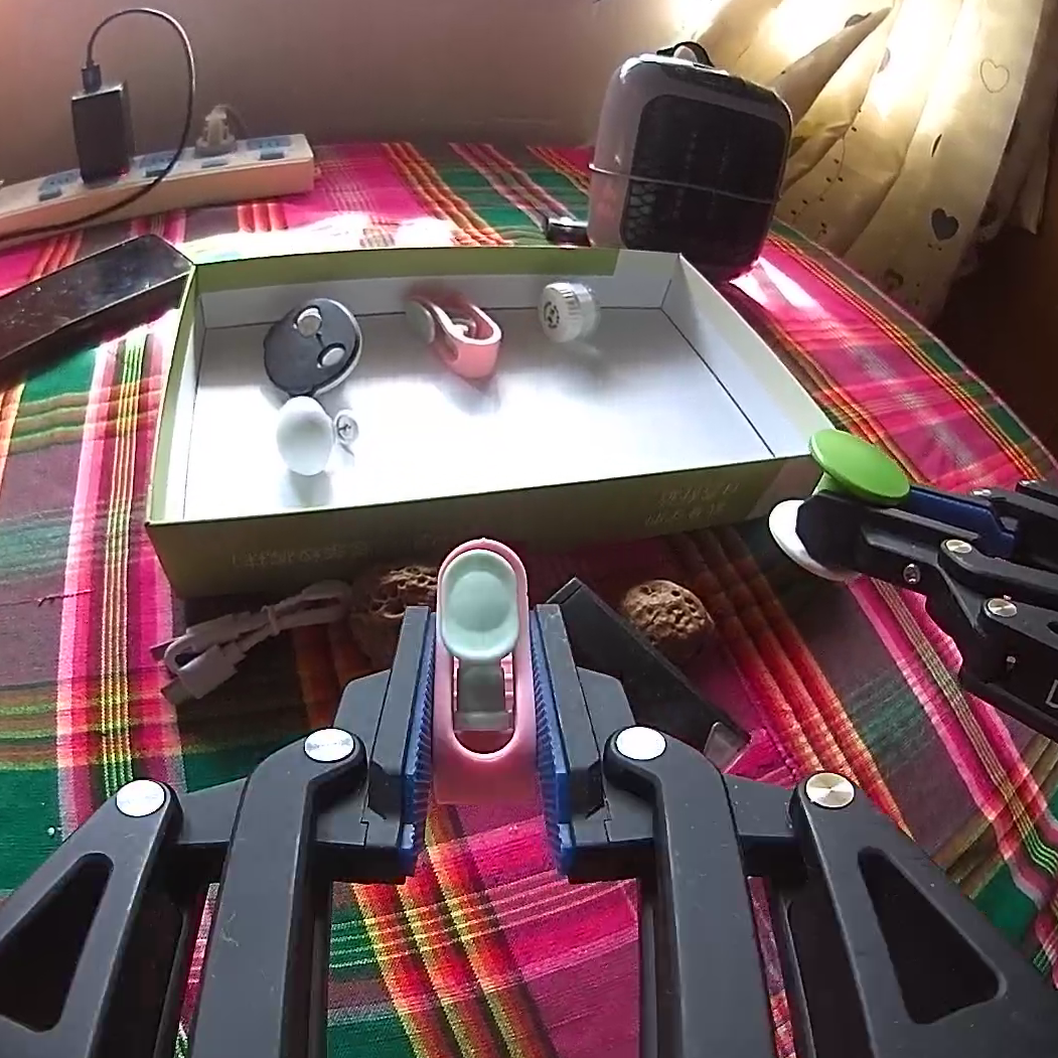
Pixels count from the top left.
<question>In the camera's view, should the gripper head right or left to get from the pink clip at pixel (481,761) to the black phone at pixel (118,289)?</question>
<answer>left</answer>
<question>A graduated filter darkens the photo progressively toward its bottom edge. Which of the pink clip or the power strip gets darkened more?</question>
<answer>the pink clip</answer>
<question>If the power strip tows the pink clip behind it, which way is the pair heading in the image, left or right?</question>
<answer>left</answer>
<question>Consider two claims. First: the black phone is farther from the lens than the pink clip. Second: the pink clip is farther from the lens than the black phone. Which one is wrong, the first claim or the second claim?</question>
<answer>the second claim</answer>
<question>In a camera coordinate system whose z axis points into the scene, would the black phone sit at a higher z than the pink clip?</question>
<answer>yes</answer>
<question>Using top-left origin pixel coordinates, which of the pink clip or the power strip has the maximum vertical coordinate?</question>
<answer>the pink clip</answer>
